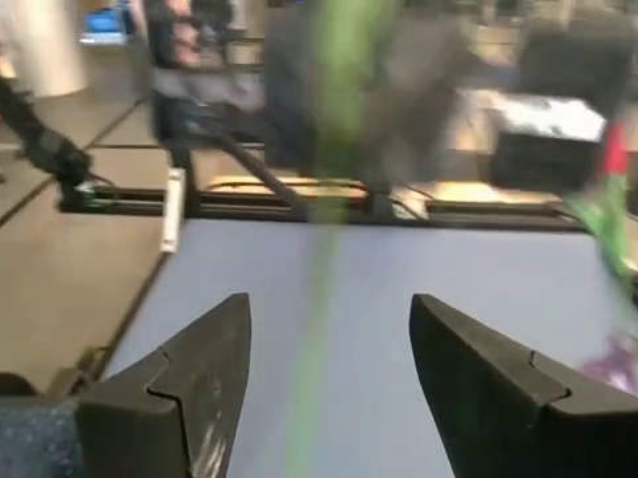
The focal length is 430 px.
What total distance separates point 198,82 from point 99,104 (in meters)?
4.412

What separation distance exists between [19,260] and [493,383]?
2440 mm

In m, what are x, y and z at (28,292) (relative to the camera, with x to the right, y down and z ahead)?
(-1.293, 0.239, 1.812)

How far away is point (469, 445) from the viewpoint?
0.077 meters

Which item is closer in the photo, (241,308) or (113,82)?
(241,308)

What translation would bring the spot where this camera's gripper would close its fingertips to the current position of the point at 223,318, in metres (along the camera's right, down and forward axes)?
(-0.023, -0.003, -0.023)

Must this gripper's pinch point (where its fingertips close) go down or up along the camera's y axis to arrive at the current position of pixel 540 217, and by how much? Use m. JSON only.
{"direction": "up", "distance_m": 0.060}

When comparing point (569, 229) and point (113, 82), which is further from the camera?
point (113, 82)

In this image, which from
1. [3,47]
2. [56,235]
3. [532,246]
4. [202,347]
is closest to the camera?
[202,347]

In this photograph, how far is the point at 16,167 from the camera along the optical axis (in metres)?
2.804

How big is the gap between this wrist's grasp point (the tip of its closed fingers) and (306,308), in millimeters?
530

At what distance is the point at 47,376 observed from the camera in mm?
1463

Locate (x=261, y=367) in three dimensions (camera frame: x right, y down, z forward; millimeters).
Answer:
(-75, 164, 545)

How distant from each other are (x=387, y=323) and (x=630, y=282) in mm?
380

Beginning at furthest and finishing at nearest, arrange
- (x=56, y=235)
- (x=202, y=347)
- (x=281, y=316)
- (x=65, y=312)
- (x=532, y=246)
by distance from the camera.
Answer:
(x=56, y=235) → (x=65, y=312) → (x=532, y=246) → (x=281, y=316) → (x=202, y=347)

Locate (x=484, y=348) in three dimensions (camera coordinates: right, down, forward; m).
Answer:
(0.029, 0.019, 0.076)

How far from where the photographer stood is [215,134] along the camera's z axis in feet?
0.621

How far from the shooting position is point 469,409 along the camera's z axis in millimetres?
77

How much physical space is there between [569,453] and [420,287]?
636 mm

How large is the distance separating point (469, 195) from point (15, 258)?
213.8 centimetres

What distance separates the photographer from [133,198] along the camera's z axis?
0.879 metres

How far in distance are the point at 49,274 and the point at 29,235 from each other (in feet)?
1.357

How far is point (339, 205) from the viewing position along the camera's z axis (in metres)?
0.836

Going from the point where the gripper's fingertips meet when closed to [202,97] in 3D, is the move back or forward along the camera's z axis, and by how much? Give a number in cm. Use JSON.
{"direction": "forward", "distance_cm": 7.0}

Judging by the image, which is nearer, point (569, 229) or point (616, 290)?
point (616, 290)

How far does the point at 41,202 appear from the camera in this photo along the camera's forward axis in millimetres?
2452

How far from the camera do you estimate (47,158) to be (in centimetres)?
76.2
